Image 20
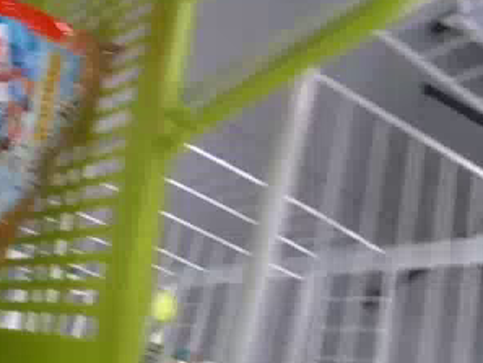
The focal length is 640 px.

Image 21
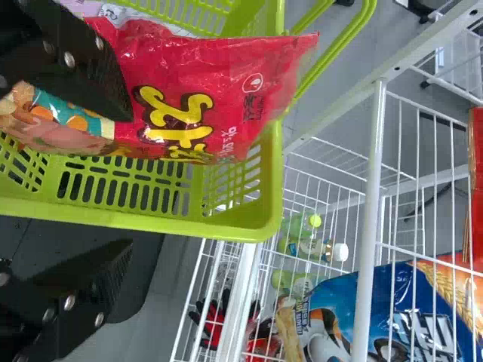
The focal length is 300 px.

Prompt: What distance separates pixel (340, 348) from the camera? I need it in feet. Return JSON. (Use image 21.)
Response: {"answer_ft": 1.2}

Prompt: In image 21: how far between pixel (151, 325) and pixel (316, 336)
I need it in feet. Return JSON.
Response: {"answer_ft": 2.6}

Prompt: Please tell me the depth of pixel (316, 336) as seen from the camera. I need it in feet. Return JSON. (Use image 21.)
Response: {"answer_ft": 1.3}

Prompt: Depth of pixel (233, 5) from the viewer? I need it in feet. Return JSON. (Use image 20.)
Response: {"answer_ft": 5.3}

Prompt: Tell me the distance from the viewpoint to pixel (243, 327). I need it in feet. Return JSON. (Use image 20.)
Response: {"answer_ft": 0.8}

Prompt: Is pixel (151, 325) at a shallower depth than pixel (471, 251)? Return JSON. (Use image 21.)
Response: {"answer": false}

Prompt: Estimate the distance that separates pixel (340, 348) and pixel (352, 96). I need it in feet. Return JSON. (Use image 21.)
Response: {"answer_ft": 1.0}

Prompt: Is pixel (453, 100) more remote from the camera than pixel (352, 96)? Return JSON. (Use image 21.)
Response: {"answer": true}

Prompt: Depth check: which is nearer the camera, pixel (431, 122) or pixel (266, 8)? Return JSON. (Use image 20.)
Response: {"answer": "pixel (266, 8)"}

